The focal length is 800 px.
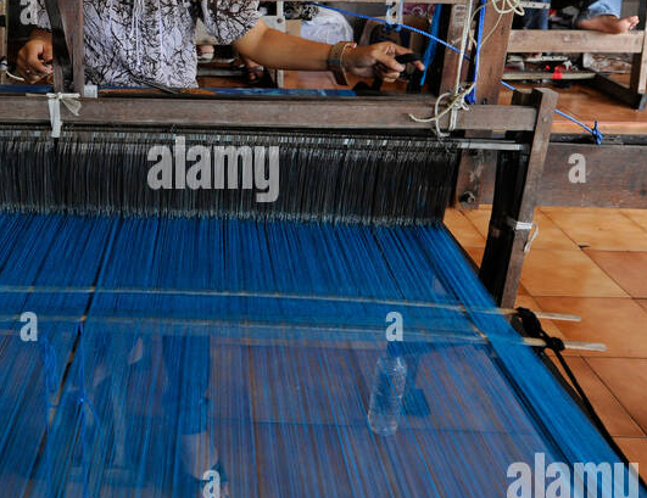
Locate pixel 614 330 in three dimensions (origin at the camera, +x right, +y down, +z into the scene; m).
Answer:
(0.97, 0.27, 2.88)

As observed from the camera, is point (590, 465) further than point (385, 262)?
No

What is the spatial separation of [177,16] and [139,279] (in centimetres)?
102

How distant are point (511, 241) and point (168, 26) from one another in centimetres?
115

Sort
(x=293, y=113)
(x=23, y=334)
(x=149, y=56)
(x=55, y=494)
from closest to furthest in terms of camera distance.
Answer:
(x=55, y=494)
(x=23, y=334)
(x=293, y=113)
(x=149, y=56)

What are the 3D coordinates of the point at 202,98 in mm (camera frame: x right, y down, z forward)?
(-234, -289, 1500)

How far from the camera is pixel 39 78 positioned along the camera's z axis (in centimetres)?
211

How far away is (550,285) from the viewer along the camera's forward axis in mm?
3152

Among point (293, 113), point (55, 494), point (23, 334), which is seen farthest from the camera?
point (293, 113)

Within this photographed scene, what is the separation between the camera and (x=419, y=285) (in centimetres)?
152

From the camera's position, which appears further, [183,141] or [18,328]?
[183,141]

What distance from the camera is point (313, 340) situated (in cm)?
137

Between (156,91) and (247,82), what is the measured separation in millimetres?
3392

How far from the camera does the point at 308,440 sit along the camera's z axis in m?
1.17

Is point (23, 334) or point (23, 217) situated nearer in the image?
point (23, 334)

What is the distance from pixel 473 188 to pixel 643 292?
1745 millimetres

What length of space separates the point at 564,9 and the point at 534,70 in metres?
0.54

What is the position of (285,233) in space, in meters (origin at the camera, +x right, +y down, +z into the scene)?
(-0.08, -0.03, 1.66)

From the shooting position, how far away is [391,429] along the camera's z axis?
1.21 m

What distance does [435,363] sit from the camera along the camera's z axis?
1355 mm

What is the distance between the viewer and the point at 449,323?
1436mm

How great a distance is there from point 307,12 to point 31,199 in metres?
3.25

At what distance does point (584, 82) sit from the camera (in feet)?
17.9
